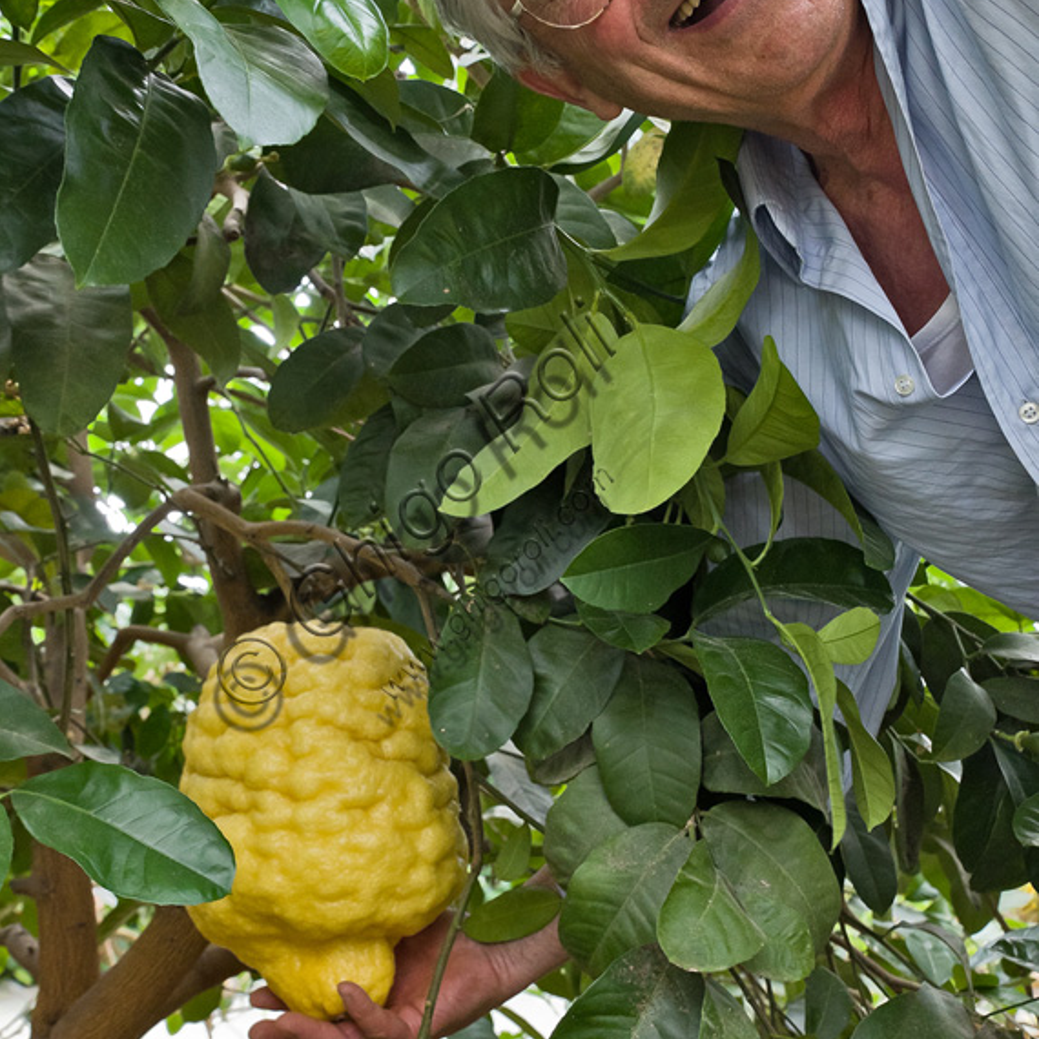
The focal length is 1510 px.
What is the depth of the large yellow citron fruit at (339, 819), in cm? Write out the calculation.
Opposite edges: (317, 620), (317, 1018)
True size ~ 20.7 cm
Size in the image = 1018 - 620 = 398 px
Depth = focal length * true size / size in the image = 1510 * 20.7 / 398 = 78.5 cm
